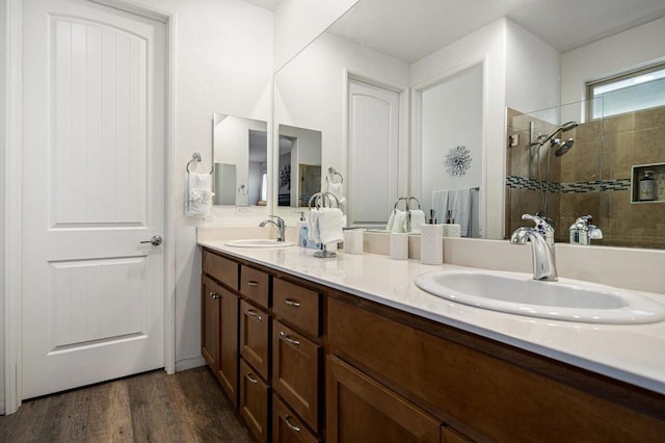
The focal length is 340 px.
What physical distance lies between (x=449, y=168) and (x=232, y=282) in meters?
1.13

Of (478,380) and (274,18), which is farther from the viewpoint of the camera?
(274,18)

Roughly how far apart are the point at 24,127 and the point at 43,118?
10 centimetres

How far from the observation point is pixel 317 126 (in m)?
2.19

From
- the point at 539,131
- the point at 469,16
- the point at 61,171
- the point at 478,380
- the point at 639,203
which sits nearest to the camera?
the point at 478,380

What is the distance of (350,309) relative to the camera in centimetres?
90

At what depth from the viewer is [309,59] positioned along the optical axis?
2.21 metres

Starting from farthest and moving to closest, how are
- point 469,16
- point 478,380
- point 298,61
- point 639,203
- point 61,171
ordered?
point 298,61 → point 61,171 → point 469,16 → point 639,203 → point 478,380

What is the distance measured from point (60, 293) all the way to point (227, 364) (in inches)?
42.4

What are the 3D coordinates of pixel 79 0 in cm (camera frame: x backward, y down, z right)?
(-196, -127, -145)

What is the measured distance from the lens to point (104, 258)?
6.74 ft

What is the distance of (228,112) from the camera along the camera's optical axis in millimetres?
2406

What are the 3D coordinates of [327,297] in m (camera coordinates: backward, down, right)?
(-1.00, 0.22, -0.01)

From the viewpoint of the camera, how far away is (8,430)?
5.25 feet

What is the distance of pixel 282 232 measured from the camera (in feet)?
7.54

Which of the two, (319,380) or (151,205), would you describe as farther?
(151,205)

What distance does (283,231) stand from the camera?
2.30 metres

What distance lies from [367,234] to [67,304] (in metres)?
1.76

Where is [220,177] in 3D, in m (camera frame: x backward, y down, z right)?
(-2.36, -0.30, -0.77)

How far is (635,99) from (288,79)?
6.59 ft

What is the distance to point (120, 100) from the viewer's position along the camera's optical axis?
2084 mm

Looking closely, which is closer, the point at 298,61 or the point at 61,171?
the point at 61,171

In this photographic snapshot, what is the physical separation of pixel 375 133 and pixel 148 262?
163 cm
